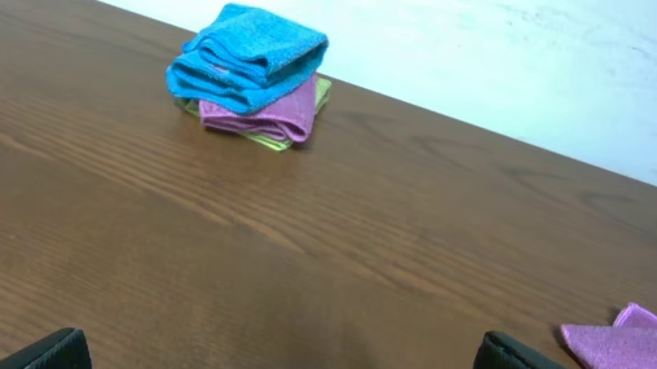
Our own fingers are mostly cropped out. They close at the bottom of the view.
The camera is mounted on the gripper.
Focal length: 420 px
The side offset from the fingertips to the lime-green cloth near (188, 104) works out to 9 centimetres left.
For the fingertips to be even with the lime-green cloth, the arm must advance 36 centimetres.
